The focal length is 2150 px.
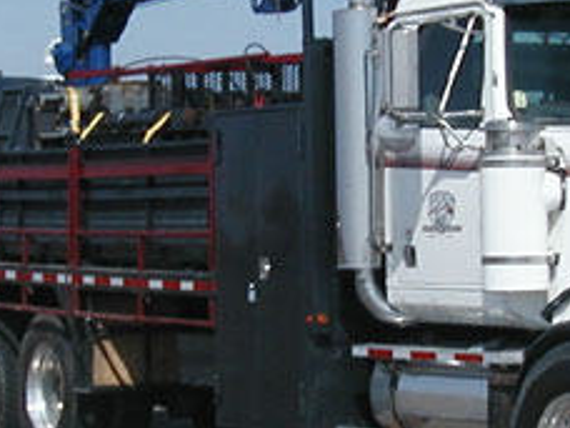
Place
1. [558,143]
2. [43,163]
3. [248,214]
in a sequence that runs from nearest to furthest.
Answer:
1. [558,143]
2. [248,214]
3. [43,163]

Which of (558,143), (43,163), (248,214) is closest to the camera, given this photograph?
(558,143)

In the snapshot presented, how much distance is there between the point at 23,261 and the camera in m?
16.6

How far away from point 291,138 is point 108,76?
10.8 feet

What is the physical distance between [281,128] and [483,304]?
207cm

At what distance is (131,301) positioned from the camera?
600 inches

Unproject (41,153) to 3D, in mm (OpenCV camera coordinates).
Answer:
(-1851, -456, 16371)

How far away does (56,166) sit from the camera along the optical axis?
1612cm

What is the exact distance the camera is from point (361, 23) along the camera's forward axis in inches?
487

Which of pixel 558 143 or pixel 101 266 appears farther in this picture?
pixel 101 266

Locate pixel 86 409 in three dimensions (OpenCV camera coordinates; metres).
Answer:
(-1.45, 1.42, 15.80)

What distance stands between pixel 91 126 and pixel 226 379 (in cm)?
292

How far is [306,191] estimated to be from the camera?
42.4ft

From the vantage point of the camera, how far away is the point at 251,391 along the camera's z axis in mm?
13543

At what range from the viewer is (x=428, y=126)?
1201 cm

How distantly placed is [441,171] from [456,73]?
550mm

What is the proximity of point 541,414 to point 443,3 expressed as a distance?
2.45m

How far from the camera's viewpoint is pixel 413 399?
12399 mm

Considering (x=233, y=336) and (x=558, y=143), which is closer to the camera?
(x=558, y=143)

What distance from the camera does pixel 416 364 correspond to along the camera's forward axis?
40.7 feet

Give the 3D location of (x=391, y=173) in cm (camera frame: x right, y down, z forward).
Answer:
(61, -23, 1239)

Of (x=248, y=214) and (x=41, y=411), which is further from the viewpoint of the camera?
(x=41, y=411)

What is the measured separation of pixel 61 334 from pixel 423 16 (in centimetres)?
504
